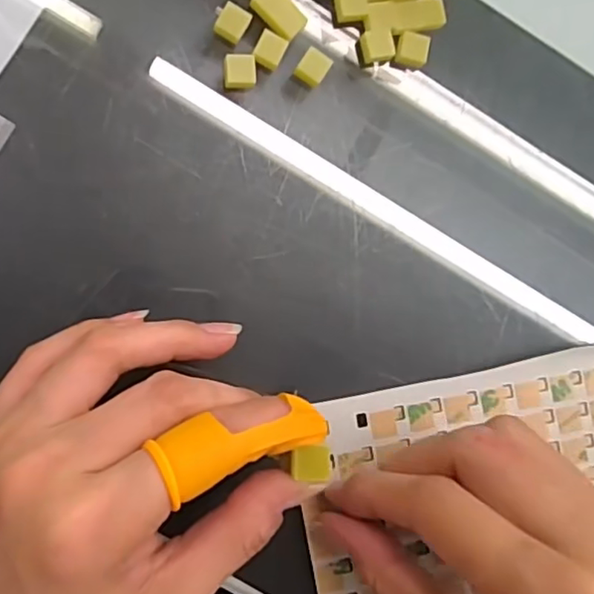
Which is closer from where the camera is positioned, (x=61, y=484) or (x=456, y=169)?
(x=61, y=484)

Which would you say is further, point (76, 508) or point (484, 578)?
point (484, 578)

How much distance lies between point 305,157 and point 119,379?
0.78m

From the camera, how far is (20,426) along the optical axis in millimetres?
157

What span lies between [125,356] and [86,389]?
0.01 m

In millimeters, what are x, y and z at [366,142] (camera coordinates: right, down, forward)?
(112, -266, 1032)

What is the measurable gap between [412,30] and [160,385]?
16.2 cm

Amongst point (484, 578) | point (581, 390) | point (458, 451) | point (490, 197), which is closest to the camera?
point (484, 578)

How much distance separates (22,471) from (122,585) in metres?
0.04

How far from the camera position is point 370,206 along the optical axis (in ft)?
3.00

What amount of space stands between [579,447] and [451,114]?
80.3 centimetres

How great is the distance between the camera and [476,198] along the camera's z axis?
99.6cm

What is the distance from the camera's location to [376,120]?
1015 millimetres

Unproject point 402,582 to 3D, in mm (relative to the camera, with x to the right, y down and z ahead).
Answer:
(30, 85, 187)

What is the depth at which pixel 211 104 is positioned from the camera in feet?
2.88

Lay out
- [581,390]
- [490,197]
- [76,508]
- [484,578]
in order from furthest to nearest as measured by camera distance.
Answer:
[490,197] > [581,390] > [484,578] > [76,508]

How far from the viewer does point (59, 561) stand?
134mm

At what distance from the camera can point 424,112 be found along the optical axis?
98.0cm

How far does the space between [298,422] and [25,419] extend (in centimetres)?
7.8

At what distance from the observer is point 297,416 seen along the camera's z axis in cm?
17.5

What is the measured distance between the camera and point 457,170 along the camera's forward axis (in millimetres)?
993

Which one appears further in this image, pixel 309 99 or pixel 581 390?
pixel 309 99

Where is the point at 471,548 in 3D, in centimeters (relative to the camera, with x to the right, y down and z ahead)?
(4.3, 6.4, 16.3)
